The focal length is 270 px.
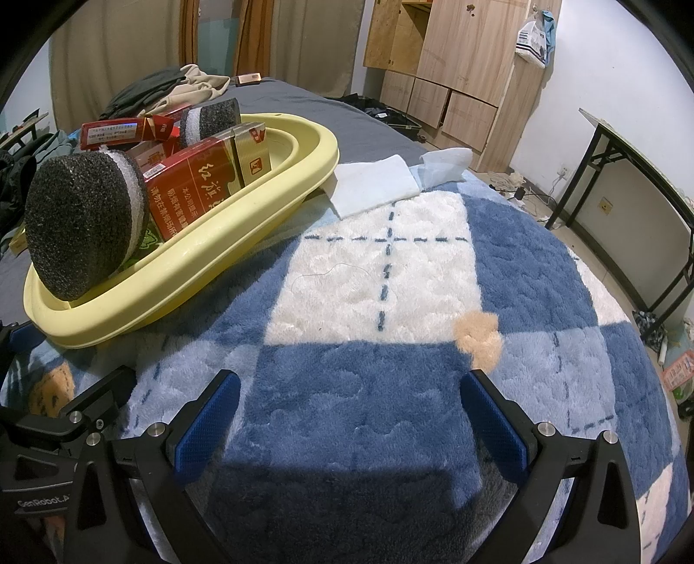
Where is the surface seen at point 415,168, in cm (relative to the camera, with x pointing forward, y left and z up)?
(20.5, -5.4, 10.6)

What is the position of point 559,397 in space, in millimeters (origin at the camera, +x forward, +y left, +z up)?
(91, -97, -49)

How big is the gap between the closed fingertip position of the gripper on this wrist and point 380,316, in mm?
28

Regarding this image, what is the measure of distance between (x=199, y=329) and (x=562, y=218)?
6.098 ft

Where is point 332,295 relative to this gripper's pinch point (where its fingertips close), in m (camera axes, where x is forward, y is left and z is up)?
(0.003, 0.011, 0.035)

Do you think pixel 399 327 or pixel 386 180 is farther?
pixel 386 180

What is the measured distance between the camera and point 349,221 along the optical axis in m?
0.16

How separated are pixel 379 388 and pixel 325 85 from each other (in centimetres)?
203.2

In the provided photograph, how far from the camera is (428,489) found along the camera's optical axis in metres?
0.08

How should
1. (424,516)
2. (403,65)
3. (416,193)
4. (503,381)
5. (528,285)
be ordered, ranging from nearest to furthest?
(424,516) < (503,381) < (528,285) < (416,193) < (403,65)

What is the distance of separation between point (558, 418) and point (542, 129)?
1.88m

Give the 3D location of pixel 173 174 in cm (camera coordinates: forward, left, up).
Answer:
(11.9, 10.4, 6.9)

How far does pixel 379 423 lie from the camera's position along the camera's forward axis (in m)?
0.10

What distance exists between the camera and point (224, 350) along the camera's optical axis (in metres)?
0.11

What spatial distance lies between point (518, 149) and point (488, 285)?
1.86 meters

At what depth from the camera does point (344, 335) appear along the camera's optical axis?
0.12 meters

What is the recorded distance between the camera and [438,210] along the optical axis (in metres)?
0.17

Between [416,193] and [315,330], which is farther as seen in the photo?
[416,193]

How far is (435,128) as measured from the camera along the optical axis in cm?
143.3

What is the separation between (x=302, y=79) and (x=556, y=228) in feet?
6.04

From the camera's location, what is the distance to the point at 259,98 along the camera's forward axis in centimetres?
36.6

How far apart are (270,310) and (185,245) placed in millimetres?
51

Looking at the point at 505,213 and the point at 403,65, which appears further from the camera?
the point at 403,65

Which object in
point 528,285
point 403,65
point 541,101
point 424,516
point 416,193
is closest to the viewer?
point 424,516

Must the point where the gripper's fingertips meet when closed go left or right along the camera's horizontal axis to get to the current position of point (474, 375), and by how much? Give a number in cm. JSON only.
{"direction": "right", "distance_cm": 4.8}

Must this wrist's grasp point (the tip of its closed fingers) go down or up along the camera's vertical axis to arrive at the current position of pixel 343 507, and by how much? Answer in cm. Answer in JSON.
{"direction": "down", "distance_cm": 4.0}

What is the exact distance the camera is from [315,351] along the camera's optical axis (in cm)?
11.3
